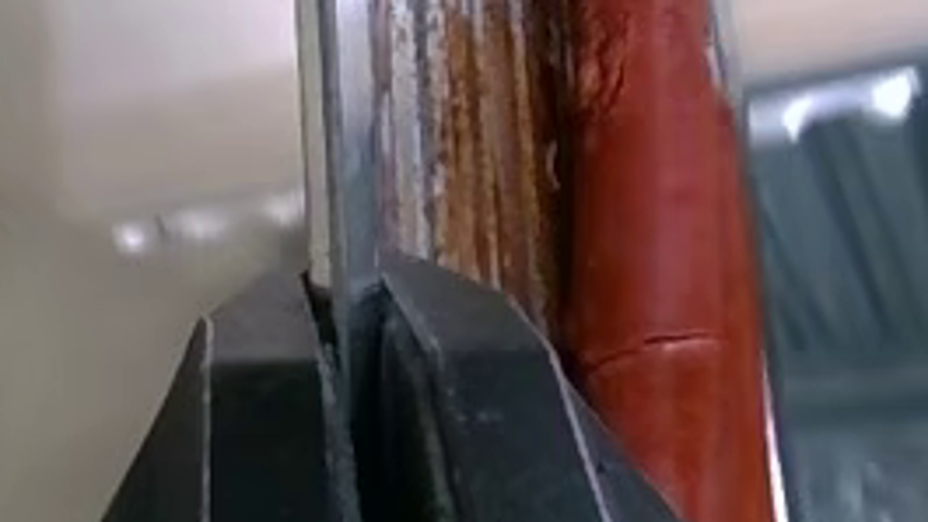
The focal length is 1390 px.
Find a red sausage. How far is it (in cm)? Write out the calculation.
Location: (656, 313)
Edge pixels: (571, 232), (746, 218)
Span in pixels = √((746 − 571)² + (232 − 218)²) = 176 px
Actual span ≈ 1.8 cm
Depth = focal length × actual span / span in pixels = 1390 × 1.8 / 176 = 14.2 cm
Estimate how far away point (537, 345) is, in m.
0.076
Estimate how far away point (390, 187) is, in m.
0.105
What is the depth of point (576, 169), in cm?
14.4
